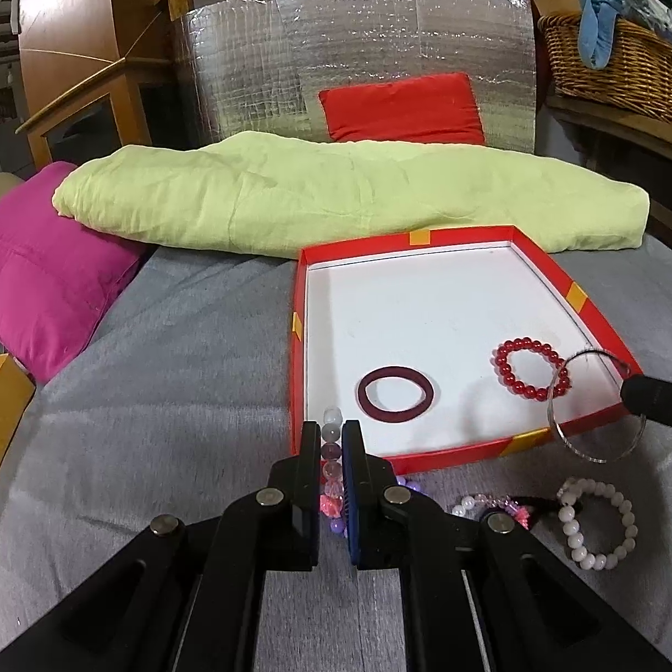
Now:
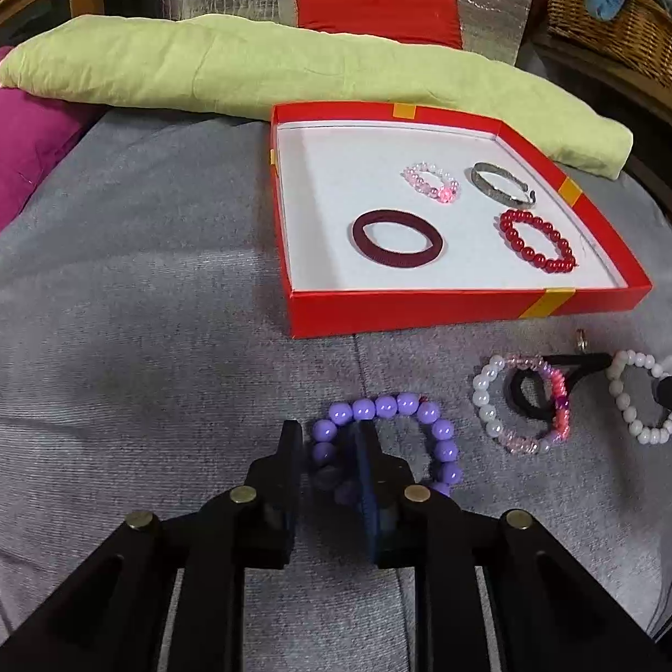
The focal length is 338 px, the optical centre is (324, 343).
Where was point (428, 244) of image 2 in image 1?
[421, 397]
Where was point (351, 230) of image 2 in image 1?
[357, 389]
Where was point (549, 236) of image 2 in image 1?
[548, 358]
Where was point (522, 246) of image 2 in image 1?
[513, 381]
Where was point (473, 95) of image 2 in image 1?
[485, 202]
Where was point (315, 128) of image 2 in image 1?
[340, 268]
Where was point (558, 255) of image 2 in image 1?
[553, 379]
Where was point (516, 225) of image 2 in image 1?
[512, 356]
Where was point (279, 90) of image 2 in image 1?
[304, 233]
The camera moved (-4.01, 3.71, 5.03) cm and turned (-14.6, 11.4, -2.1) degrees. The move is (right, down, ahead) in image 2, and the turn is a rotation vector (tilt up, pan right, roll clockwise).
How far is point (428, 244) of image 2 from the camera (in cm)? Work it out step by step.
Same point in image 1: (421, 397)
Lens distortion: small
Corrected for the turn = (421, 397) rotated by (14.6, -11.4, 2.1) degrees = (350, 312)
Disparity in x = 350 - 428 = -78 px
Pixels from centre = 350 - 324 = 26 px
Depth = (focal length × move right - pixels from centre × move ahead) / disparity = (338 × (-4.01) - 26 × 5.03) / (-78) = (-1355.38 - 130.78) / (-78) = -1486.16 / (-78) = 19.1 cm
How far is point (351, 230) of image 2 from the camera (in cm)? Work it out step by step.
Same point in image 1: (357, 389)
Lens distortion: small
Corrected for the turn = (357, 389) rotated by (14.6, -11.4, 2.1) degrees = (289, 302)
Disparity in y = 302 - 230 = 72 px
Pixels from centre = 302 - 343 = -41 px
Depth = (focal length × move down - pixels from centre × move ahead) / disparity = (338 × 3.71 - (-41) × 5.03) / 72 = (1253.98 - (-206.23)) / 72 = 1460.21 / 72 = 20.3 cm
